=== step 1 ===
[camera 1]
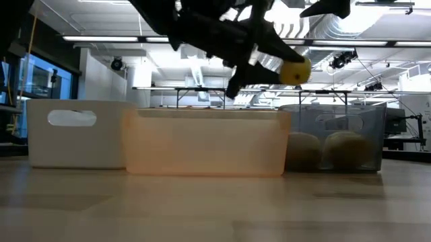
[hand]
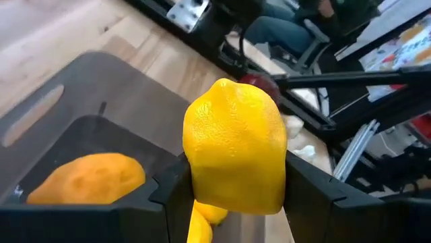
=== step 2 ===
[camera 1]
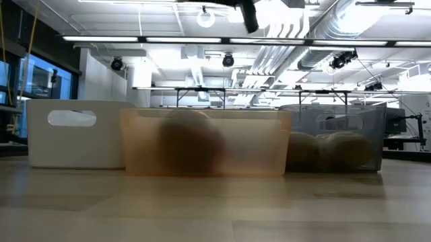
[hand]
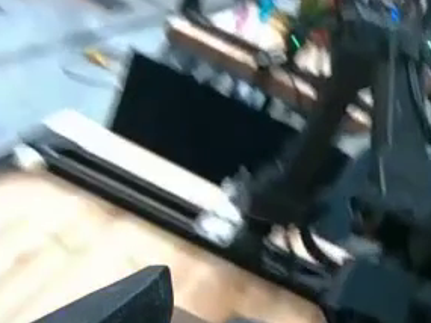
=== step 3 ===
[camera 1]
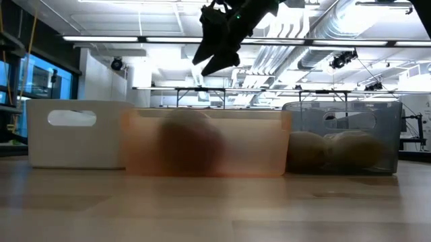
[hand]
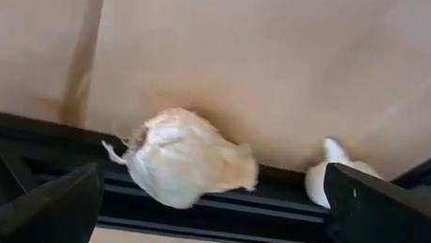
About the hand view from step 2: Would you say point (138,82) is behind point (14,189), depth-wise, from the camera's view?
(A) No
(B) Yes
(B)
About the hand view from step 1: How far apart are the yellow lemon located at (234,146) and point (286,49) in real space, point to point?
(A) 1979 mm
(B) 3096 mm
(A)
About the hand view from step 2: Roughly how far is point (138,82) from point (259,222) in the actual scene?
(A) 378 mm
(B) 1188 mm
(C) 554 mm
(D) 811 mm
(B)
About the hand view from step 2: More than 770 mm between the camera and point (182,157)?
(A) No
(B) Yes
(B)
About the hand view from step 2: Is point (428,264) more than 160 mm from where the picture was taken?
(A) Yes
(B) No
(A)
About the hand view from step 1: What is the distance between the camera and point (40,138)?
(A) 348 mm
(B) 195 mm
(B)
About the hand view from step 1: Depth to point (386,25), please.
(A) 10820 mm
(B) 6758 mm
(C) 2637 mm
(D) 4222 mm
(C)
